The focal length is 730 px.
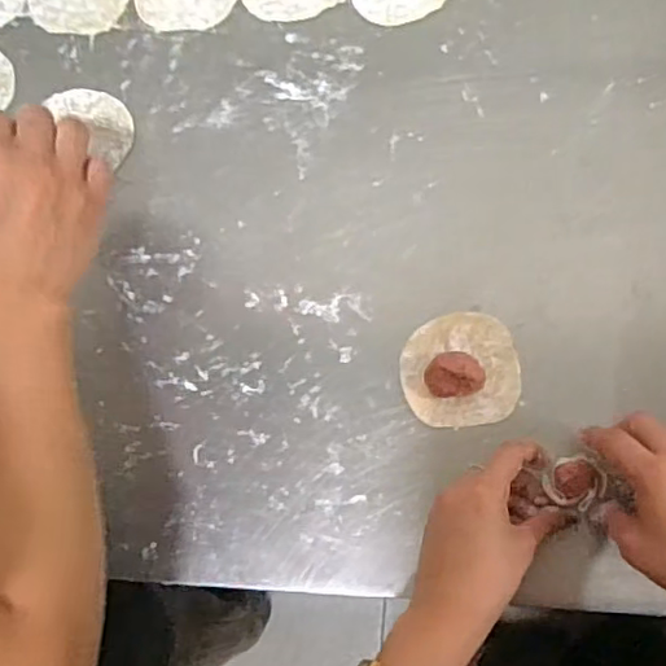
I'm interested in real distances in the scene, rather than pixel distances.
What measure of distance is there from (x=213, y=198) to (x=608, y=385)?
0.319 meters

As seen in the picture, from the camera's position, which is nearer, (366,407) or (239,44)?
(366,407)

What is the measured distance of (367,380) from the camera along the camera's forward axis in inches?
20.35

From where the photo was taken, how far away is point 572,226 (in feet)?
1.659

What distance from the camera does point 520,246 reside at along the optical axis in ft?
1.680

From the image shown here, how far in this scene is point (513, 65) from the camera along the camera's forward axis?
0.548 meters

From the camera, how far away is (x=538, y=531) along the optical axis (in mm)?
425

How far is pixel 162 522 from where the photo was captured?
0.529 m

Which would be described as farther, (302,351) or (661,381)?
(302,351)

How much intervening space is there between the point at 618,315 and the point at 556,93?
0.556 ft

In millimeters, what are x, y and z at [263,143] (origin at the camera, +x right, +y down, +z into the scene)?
(-45, -135, 581)

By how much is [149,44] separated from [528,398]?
394mm

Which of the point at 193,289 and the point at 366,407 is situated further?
the point at 193,289

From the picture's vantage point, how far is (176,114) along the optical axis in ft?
1.986

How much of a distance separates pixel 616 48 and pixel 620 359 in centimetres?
23.0

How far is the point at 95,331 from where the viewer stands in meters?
0.579

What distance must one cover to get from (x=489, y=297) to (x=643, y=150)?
0.501 feet

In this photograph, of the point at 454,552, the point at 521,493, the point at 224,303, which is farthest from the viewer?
the point at 224,303

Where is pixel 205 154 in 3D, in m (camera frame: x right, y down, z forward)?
(-0.088, -0.127, 0.592)

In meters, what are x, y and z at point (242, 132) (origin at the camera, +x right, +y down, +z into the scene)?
(-0.061, -0.143, 0.589)

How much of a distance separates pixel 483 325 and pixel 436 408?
67 millimetres

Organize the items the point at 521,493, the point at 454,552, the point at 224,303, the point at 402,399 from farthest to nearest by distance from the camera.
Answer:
the point at 224,303 > the point at 402,399 > the point at 521,493 > the point at 454,552

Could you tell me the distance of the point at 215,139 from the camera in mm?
593
